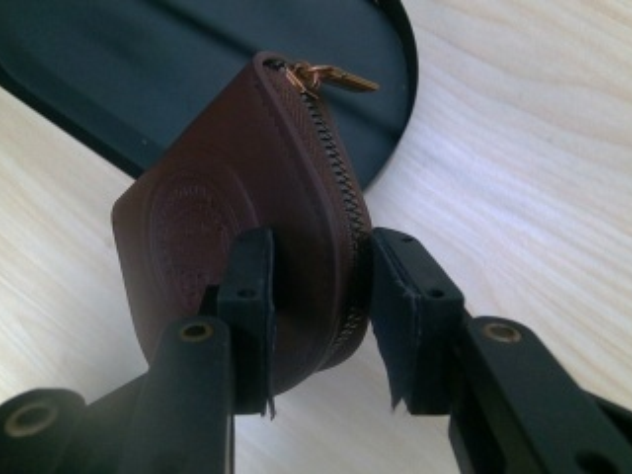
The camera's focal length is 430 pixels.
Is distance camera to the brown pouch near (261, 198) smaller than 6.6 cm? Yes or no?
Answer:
No.
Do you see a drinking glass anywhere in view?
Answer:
No, there is no drinking glass in view.
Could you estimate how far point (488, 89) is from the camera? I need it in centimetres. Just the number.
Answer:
22.6
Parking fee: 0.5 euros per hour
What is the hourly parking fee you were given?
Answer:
0.5 euros per hour
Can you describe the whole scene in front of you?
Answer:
My two dark gripper fingers are positioned around a brown, leather-like zippered pouch with a round embossed design and a gold-coloured zipper pull. Behind it is a dark tray with a raised rim, and everything is above a pale wood-grain surface.
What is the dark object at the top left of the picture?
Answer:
It looks like a dark tray with a raised rim and rounded corners.
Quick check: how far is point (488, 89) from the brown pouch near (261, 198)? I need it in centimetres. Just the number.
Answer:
16.7
